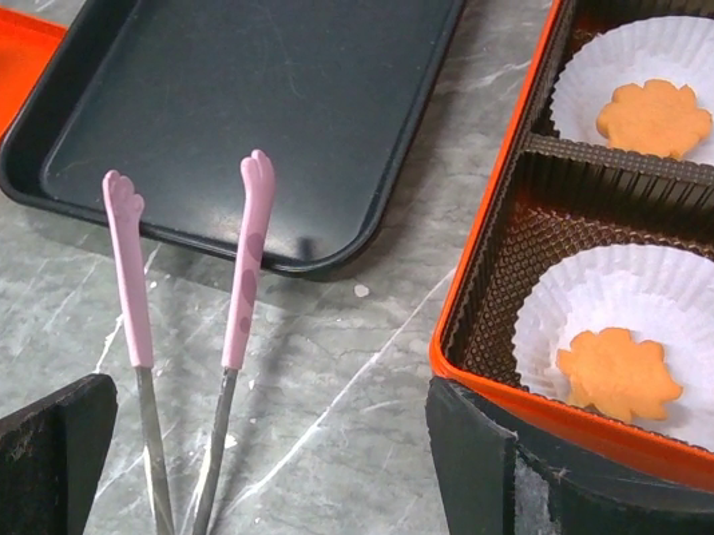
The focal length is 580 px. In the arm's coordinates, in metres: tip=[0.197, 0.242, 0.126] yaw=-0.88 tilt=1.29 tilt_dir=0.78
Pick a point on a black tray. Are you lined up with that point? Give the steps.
Black tray: at (185, 80)
Going straight down, the gripper lands at: (355, 462)
Error right in the picture ≈ -0.096 m
Error up in the picture ≈ 0.235 m
Picture right, in the arm's axes = (cos(yaw), sin(yaw)) = (cos(-0.88), sin(-0.88)) = (0.637, -0.771)
Picture up, in the arm's axes = (-sin(yaw), cos(yaw)) = (0.771, 0.637)
Move = error right · picture right + error up · picture up = -0.096 · (0.637, -0.771) + 0.235 · (0.771, 0.637) = (0.120, 0.224) m
Target = tip + move = (0.197, 0.242) + (0.120, 0.224) = (0.317, 0.466) m
Distance to move = √(0.120² + 0.224²) = 0.254 m
Lined up (within 0.02 m)? 0.254 ≥ 0.02, so no
